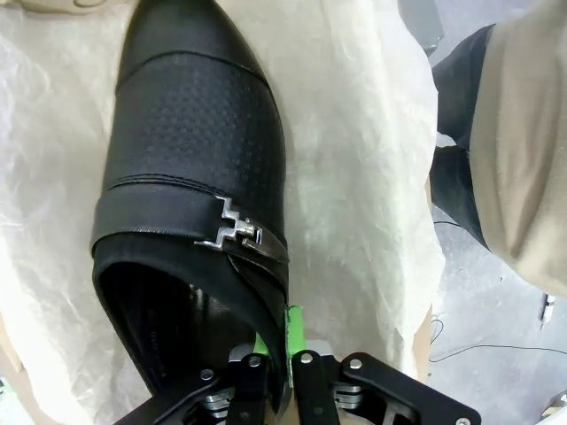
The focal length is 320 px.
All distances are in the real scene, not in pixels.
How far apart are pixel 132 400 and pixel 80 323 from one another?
0.222ft

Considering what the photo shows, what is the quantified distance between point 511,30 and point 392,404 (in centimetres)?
33.2

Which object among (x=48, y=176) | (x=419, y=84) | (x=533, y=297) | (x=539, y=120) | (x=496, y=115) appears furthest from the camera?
(x=533, y=297)

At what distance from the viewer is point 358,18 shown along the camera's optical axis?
4.31 inches

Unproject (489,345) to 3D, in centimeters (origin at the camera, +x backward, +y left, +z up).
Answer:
(-125.9, -100.4, -61.5)

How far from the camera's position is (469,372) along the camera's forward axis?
4.226 ft

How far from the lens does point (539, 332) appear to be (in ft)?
4.072

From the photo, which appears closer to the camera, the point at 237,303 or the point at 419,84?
the point at 237,303

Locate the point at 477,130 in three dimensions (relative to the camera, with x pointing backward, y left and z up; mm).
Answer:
(-302, -215, 97)

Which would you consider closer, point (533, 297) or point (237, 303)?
point (237, 303)

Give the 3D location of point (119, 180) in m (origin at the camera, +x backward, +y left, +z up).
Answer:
(-0.103, 0.057, 0.014)

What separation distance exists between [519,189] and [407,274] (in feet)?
0.707

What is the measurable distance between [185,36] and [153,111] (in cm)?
3.9

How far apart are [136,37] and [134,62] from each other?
0.016 meters

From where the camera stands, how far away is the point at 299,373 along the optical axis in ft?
0.303

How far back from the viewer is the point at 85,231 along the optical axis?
18.8 centimetres

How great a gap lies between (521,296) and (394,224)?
1.572 m

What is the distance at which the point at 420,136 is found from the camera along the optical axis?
0.191 metres

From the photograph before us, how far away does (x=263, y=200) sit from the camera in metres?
0.125

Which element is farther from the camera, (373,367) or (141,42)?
(141,42)

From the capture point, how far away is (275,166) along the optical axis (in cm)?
13.9

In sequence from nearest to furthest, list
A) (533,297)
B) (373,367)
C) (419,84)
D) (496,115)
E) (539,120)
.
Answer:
(373,367) < (419,84) < (539,120) < (496,115) < (533,297)

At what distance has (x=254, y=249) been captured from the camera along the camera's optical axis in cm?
11.2
